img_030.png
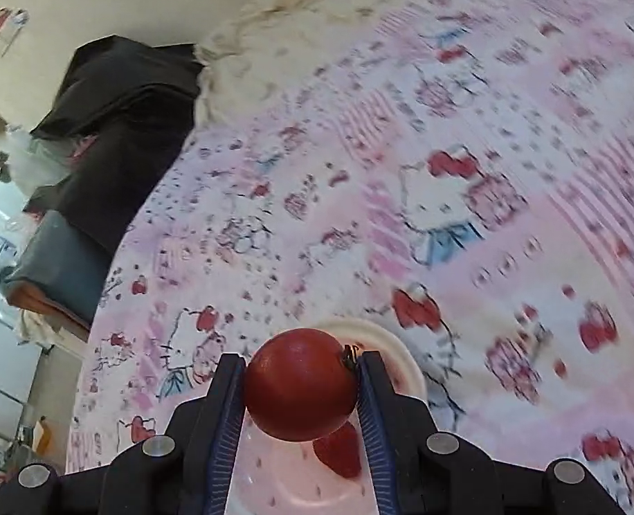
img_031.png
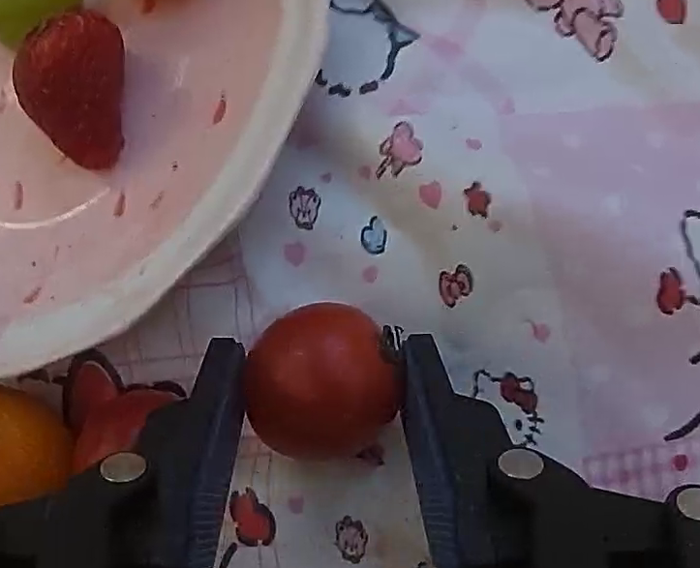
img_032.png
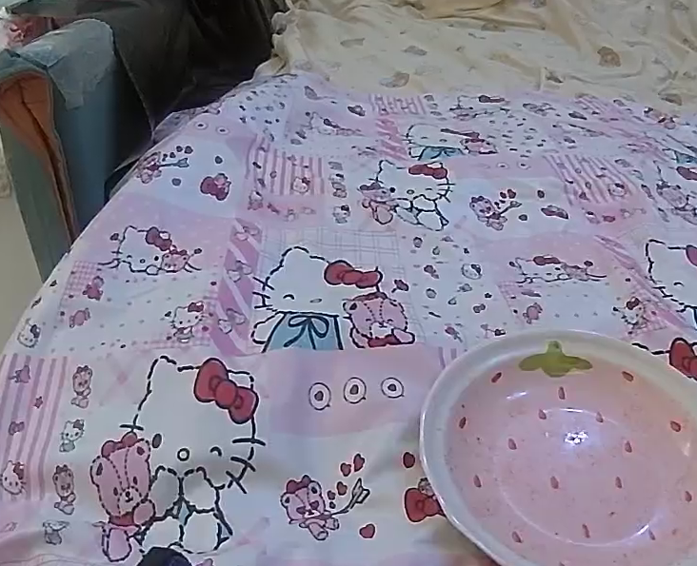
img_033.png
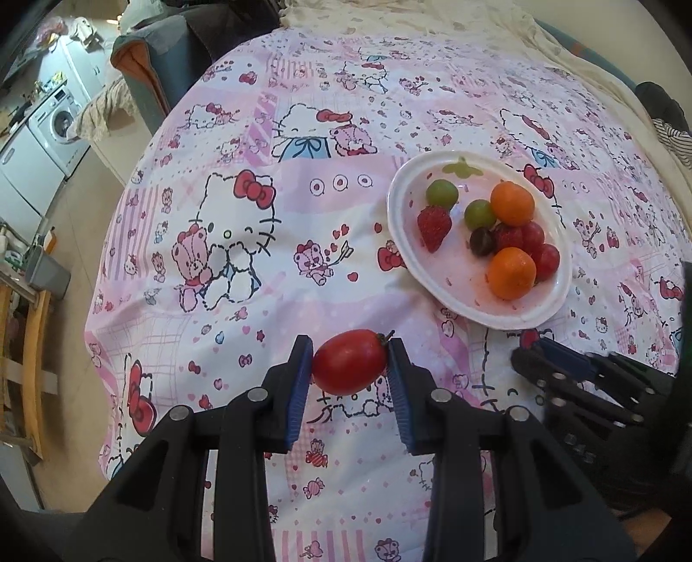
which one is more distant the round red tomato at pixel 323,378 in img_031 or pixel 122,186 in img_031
Pixel 122,186 in img_031
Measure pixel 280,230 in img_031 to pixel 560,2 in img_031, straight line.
0.1 metres
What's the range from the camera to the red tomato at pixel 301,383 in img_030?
0.1 metres
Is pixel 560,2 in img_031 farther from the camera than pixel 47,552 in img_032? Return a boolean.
False
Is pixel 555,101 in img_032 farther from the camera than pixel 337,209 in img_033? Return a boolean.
True
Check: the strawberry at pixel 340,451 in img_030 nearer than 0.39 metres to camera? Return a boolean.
True
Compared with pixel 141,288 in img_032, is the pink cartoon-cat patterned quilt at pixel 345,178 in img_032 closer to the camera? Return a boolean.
False
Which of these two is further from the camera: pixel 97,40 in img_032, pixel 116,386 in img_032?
Pixel 97,40 in img_032
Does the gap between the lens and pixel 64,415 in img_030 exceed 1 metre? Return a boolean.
True
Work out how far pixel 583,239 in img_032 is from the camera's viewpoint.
0.5 metres
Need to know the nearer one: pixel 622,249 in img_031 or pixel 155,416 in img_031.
Pixel 155,416 in img_031
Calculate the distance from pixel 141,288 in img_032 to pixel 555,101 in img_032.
0.7 metres
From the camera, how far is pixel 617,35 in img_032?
1.2 metres
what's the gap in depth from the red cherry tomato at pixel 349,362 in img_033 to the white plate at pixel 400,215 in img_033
0.1 metres
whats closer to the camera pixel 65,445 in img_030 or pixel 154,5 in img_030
Pixel 154,5 in img_030
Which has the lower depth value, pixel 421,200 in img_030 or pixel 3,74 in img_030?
Pixel 421,200 in img_030
